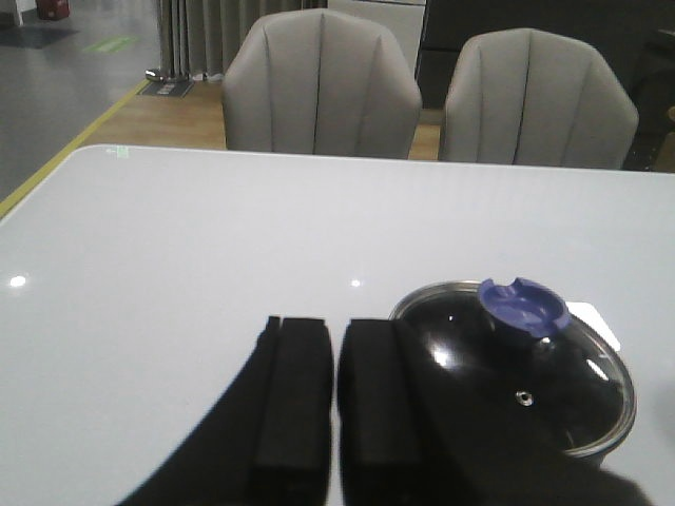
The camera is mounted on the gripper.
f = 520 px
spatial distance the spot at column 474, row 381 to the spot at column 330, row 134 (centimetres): 108.0
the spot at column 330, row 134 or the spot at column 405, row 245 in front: spot at column 405, row 245
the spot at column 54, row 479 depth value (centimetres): 35.8
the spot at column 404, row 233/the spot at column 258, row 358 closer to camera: spot at column 258, row 358
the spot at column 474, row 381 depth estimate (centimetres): 34.1
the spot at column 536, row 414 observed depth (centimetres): 32.3
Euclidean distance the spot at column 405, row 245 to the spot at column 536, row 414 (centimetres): 36.1
